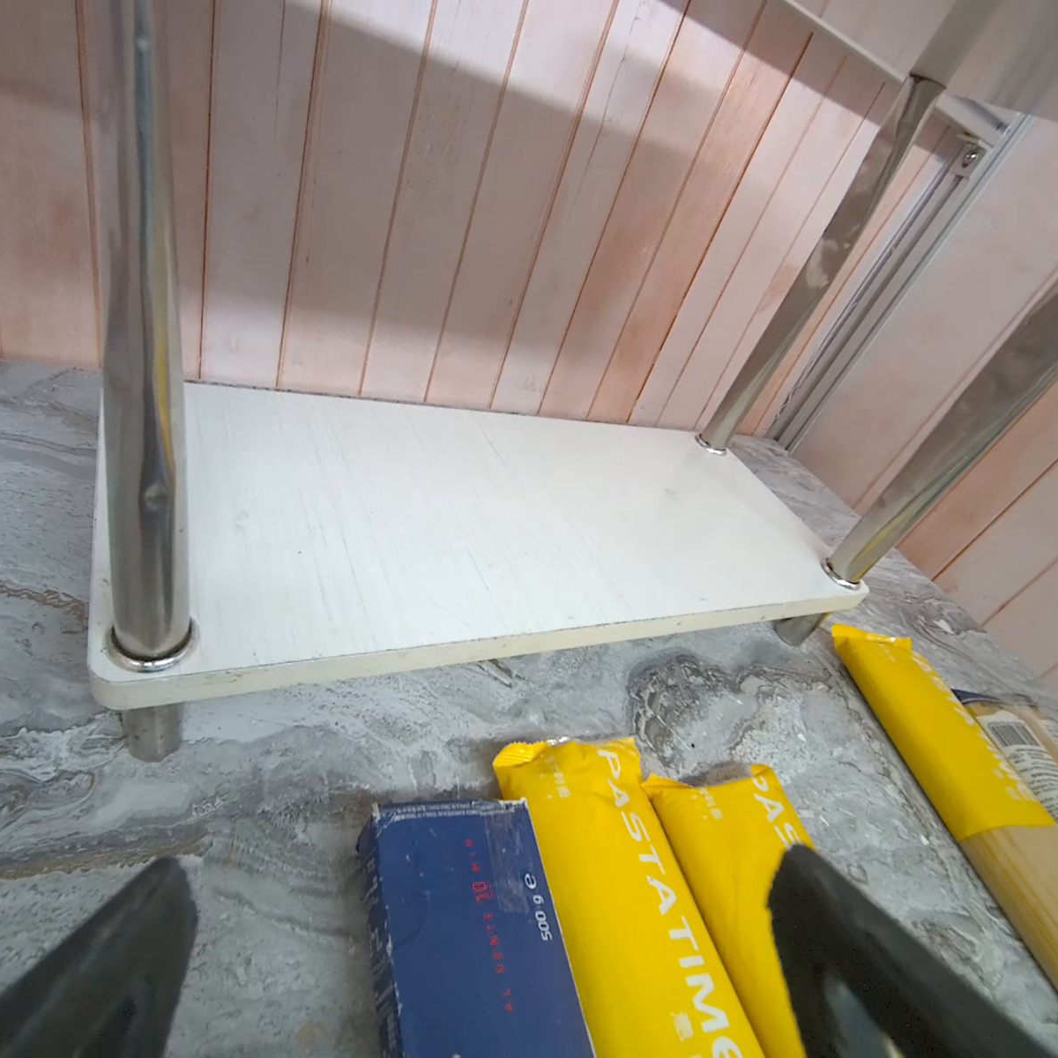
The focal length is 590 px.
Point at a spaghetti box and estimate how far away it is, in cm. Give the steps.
Location: (476, 994)
Endpoints: (370, 945), (557, 924)
Apparent size = √((557 − 370)² + (945 − 924)²) = 188 px
Real size ≈ 7.0 cm
Depth = focal length × real size ÷ apparent size = 590 × 7.0 ÷ 188 = 22.0 cm
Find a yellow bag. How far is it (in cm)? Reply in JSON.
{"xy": [659, 997], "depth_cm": 23.0}
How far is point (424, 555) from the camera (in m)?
0.31
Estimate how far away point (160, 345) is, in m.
0.15
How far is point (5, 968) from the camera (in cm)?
19.6
